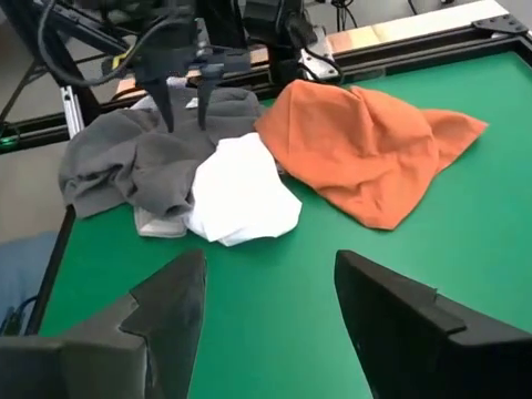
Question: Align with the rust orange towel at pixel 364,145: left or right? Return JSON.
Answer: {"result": "right"}

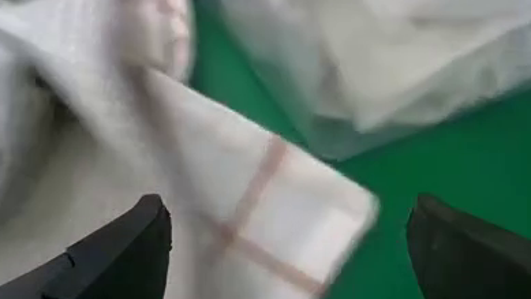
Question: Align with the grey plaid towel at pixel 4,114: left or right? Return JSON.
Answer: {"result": "left"}

